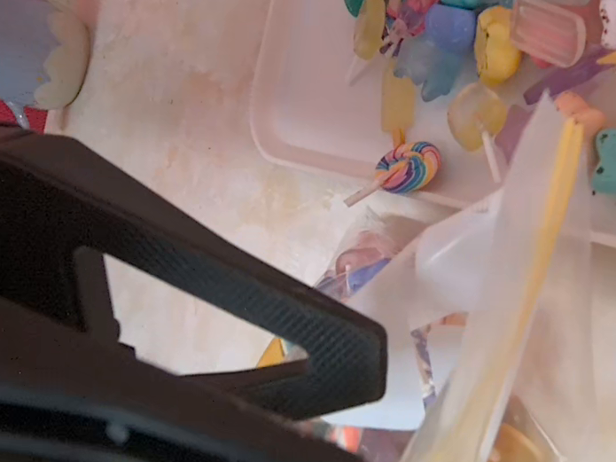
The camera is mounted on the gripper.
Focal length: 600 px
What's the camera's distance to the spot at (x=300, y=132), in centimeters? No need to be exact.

about 30 cm

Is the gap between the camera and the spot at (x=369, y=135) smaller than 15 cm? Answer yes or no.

no

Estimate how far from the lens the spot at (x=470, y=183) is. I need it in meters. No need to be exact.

about 0.21 m

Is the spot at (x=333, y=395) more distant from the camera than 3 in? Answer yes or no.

yes

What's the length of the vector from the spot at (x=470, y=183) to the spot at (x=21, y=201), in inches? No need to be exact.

about 6 in

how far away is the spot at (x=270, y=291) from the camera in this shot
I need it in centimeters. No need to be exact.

about 11 cm

